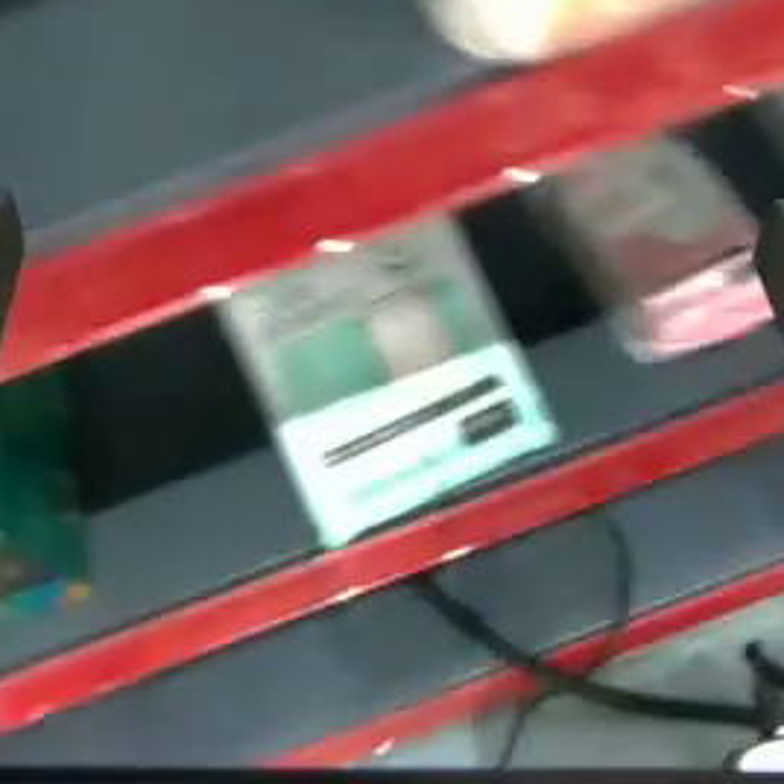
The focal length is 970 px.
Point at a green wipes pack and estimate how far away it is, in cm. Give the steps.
Location: (378, 355)
Opposite edges: (272, 426), (500, 319)
Size in pixels = √((500 - 272)² + (426 - 319)²) = 252 px
Real size ≈ 16.9 cm
Distance from the camera = focal length · real size / size in pixels = 970 · 16.9 / 252 = 65.1 cm
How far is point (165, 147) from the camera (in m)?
0.36
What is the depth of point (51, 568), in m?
0.62
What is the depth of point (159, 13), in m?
0.41
